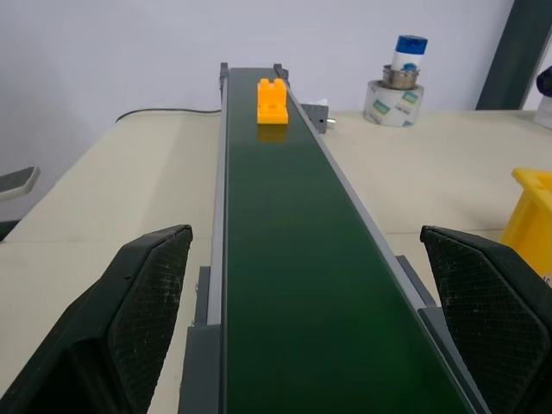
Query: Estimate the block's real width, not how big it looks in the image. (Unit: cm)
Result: 2.9
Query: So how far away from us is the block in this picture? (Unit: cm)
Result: 34.0
